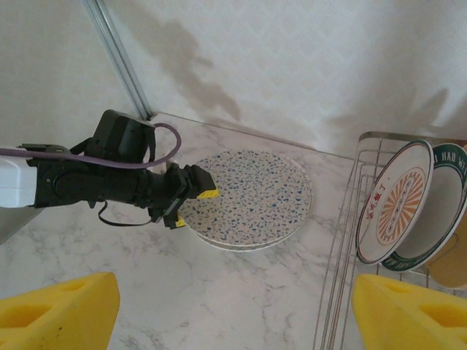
Input: Would you be wrong to say the orange motif seen at [394, 200] is in neither the centre nor the right of the picture?
Output: Yes.
Input: If a tool sits on the right side of the orange motif seen at [394, 200] in the camera's view and pushes it sideways, will the orange motif seen at [394, 200] move away from the gripper?
Output: No.
